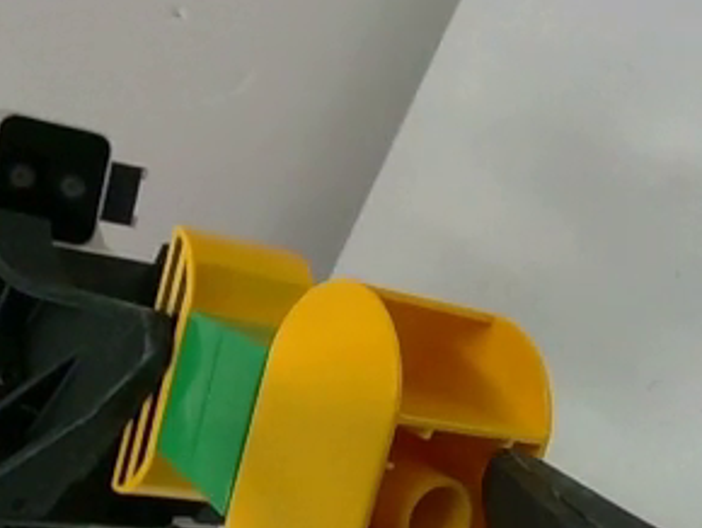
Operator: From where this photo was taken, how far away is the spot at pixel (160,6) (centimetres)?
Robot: Around 67.3 cm
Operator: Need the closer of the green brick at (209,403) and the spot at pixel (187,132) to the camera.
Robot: The green brick at (209,403)
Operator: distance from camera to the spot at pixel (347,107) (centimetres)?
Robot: Around 74.0 cm
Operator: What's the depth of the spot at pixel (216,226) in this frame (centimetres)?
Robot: Around 72.9 cm
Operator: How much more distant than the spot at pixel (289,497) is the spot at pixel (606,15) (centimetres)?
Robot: Around 35.1 cm
